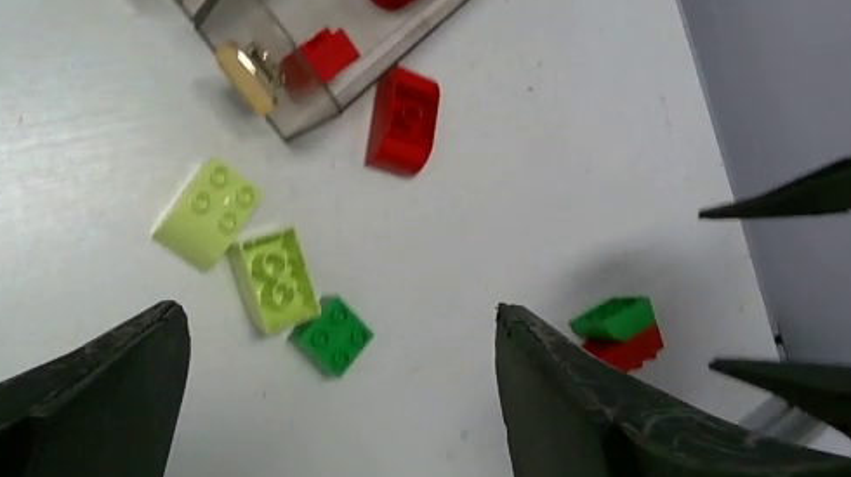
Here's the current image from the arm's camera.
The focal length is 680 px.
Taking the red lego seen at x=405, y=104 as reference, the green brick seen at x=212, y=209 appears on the left side in the photo.
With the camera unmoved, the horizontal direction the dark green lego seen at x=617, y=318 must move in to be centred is left.
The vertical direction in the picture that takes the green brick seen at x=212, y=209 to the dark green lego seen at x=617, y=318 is down.
